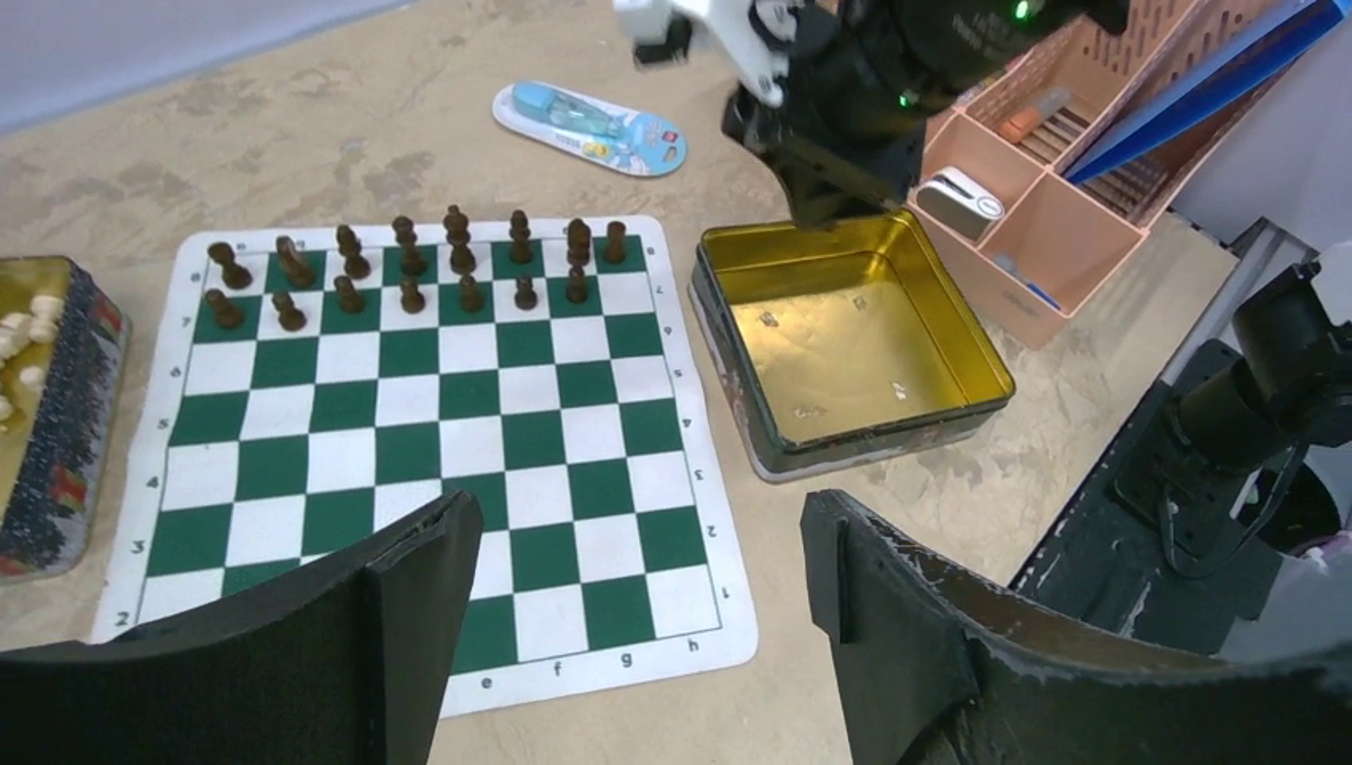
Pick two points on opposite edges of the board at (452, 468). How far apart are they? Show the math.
Physical size ≈ 33.4 cm
Opposite edges: (129, 480), (716, 459)
Apparent size = sqrt((716 - 129)^2 + (480 - 459)^2) = 587 px
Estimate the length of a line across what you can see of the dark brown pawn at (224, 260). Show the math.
Physical size ≈ 3.2 cm
Opposite edges: (212, 244), (244, 287)
Apparent size = sqrt((244 - 212)^2 + (287 - 244)^2) = 54 px
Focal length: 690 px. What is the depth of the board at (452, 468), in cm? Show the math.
Distance from the camera = focal length * physical size / apparent size = 690 * 33.4 / 587 = 39.3 cm
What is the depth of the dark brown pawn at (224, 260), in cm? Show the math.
Distance from the camera = focal length * physical size / apparent size = 690 * 3.2 / 54 = 40.9 cm
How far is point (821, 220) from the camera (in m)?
0.400
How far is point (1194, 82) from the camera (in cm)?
49.4
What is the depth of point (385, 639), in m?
0.098
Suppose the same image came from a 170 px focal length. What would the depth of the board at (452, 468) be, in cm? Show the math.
Distance from the camera = focal length * physical size / apparent size = 170 * 33.4 / 587 = 9.7 cm
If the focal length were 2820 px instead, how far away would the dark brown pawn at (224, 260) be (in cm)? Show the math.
Distance from the camera = focal length * physical size / apparent size = 2820 * 3.2 / 54 = 167.1 cm
